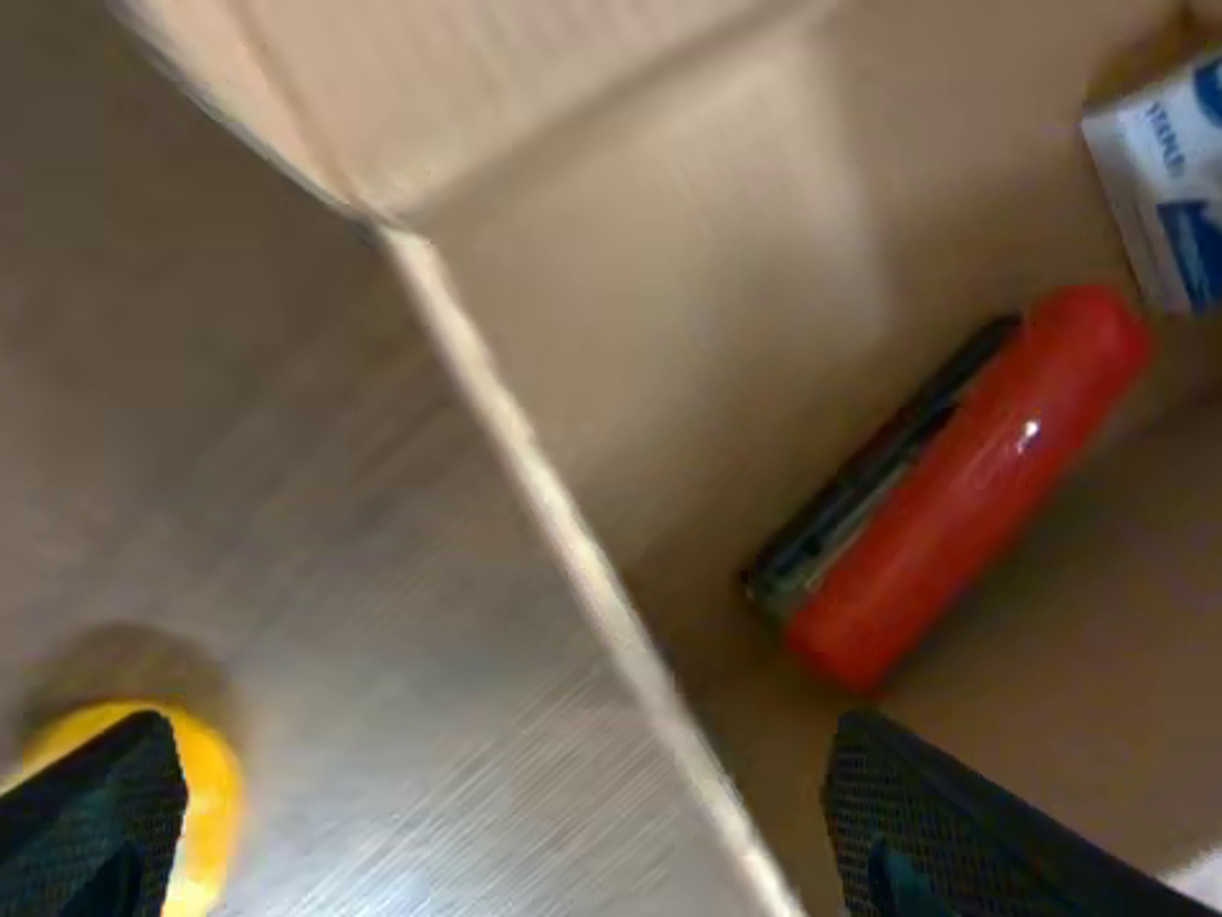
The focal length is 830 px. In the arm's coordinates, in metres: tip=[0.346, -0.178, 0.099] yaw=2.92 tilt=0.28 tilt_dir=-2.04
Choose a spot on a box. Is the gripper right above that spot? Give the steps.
Box: pixel (1187, 141)
Spot straight below the gripper: (477, 518)
Offset right in the image ~ 0.157 m
Offset up in the image ~ 0.089 m
Image right, in the arm's axes = (cos(yaw), sin(yaw)) = (cos(2.92), sin(2.92)) = (-0.976, 0.220)
Image up, in the arm's axes = (-sin(yaw), cos(yaw)) = (-0.220, -0.976)
Move = offset right * image right + offset up * image up = 0.157 * (-0.976, 0.220) + 0.089 * (-0.220, -0.976) = (-0.173, -0.052) m
Target = tip + move = (0.346, -0.178) + (-0.173, -0.052) = (0.173, -0.230) m
Distance to move = sqrt((-0.173)**2 + (-0.052)**2) = 0.181 m
Lined up (within 0.02 m)? 0.181 >= 0.02, so no
